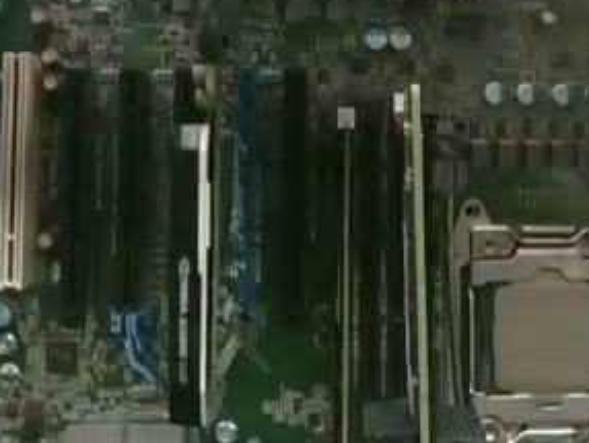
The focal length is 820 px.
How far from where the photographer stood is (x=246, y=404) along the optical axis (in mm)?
322

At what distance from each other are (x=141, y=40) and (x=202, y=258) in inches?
4.37

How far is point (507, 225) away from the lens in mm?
310

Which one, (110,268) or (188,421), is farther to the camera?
(110,268)

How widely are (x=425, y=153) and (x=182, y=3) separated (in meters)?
0.111

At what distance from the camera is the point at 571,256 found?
308mm

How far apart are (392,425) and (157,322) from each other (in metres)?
0.180

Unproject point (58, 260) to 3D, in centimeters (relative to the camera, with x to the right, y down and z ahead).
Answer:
(-8.8, 1.4, 32.0)

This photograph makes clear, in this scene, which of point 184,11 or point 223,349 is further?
point 184,11

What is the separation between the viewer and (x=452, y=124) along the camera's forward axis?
314mm

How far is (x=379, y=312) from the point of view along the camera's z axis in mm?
315

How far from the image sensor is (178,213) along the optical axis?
250 mm

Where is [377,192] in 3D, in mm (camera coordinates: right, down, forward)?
(32, -11, 314)

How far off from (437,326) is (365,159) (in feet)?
0.228

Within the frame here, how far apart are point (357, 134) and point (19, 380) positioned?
15.7cm

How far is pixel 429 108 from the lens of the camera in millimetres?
314

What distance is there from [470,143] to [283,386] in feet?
0.385

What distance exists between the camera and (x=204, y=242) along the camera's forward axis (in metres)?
0.249

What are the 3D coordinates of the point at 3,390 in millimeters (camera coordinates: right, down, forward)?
(-109, 62, 325)

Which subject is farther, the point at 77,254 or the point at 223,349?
the point at 77,254

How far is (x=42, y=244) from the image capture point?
1.016ft
